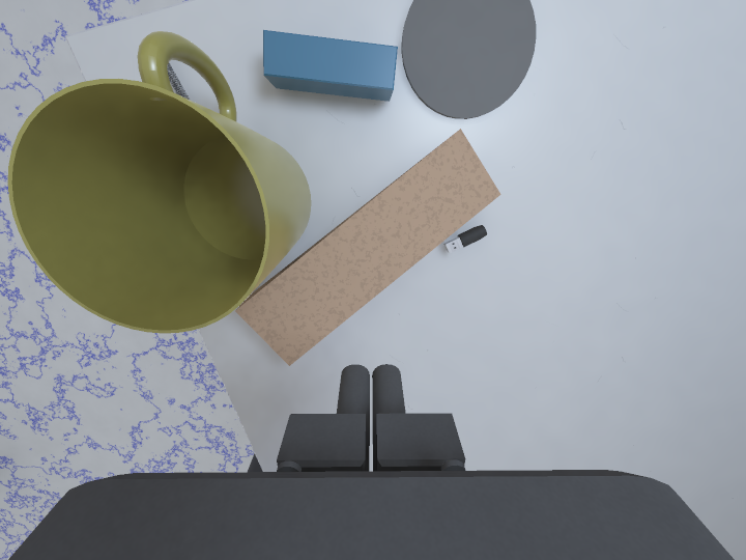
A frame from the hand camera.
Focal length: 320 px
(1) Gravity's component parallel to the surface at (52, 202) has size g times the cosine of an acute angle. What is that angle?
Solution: about 0°
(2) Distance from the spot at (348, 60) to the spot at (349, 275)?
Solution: about 13.5 centimeters
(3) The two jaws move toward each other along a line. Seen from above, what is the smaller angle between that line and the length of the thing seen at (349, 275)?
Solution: about 37°
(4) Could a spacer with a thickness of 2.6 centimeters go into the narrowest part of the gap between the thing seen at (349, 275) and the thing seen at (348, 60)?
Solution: yes
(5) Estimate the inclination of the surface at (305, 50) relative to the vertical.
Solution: about 90°
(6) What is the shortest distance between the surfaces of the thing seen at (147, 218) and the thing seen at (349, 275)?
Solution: about 0.8 centimeters
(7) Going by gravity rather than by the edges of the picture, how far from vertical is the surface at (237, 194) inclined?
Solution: about 90°
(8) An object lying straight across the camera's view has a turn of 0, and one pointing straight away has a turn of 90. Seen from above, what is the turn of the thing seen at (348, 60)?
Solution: about 5°
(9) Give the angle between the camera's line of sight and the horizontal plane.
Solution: about 72°
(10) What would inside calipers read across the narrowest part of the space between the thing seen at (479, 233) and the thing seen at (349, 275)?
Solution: about 0.3 centimeters
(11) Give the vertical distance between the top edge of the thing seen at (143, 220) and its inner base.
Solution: about 11.7 centimeters
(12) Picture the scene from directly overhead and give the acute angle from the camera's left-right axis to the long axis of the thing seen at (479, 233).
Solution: about 26°
